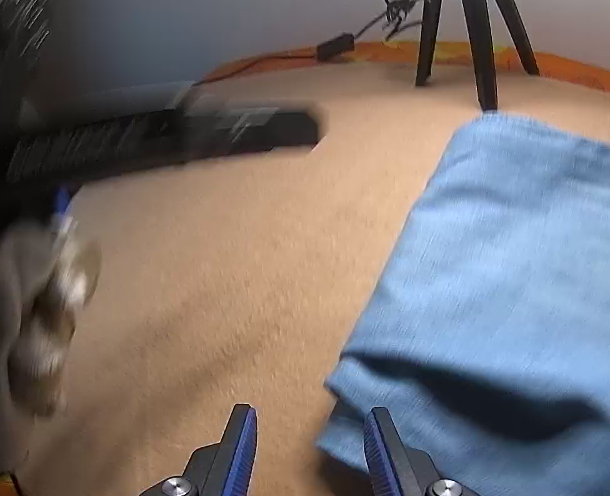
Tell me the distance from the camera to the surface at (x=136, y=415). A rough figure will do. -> approximately 20cm
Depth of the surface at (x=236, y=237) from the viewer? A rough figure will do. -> approximately 28cm
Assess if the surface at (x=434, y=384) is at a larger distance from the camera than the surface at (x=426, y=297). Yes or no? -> no
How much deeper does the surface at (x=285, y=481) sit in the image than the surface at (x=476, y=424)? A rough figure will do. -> approximately 2cm
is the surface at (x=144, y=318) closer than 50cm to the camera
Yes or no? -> yes
